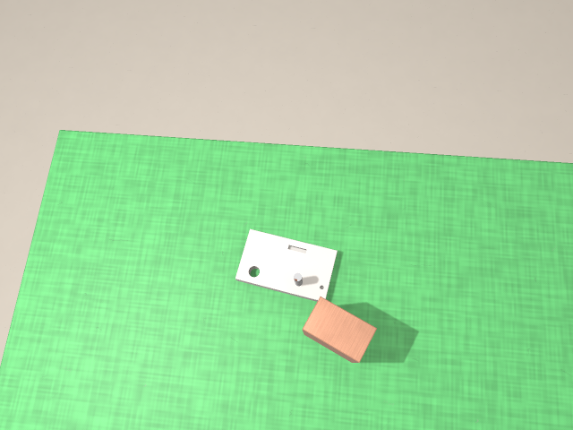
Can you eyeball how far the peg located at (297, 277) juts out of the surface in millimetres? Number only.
36
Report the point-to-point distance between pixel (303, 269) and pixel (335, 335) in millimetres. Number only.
120
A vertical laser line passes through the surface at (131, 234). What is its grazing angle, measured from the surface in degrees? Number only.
90
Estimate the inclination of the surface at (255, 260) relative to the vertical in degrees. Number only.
90
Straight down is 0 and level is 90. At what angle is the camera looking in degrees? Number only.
17
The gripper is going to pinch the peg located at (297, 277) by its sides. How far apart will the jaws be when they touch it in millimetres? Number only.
9
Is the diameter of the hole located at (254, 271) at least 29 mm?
No.
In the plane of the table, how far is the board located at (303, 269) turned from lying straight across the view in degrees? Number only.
15
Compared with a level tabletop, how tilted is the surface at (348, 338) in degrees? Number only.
0
